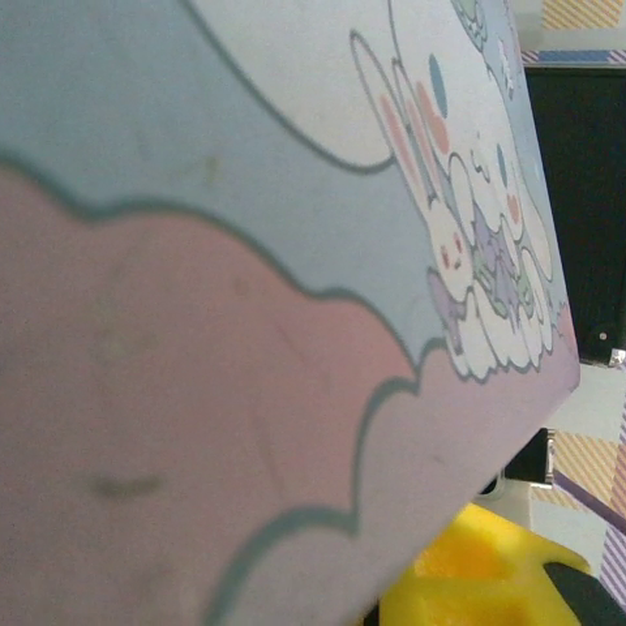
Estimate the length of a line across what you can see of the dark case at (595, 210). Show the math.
Actual span ≈ 30.0 cm
Edge pixels: (593, 361), (598, 68)
Span in the image = sqrt((598 - 593)^2 + (361 - 68)^2) = 293 px
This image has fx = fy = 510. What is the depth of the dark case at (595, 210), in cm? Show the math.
Distance = focal length * actual span / span in the image = 510 * 30.0 / 293 = 52.2 cm
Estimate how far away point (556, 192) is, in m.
0.510
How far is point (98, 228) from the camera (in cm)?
4.4
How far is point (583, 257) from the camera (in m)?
0.493
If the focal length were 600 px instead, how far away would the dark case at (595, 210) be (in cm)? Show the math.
Distance = focal length * actual span / span in the image = 600 * 30.0 / 293 = 61.4 cm
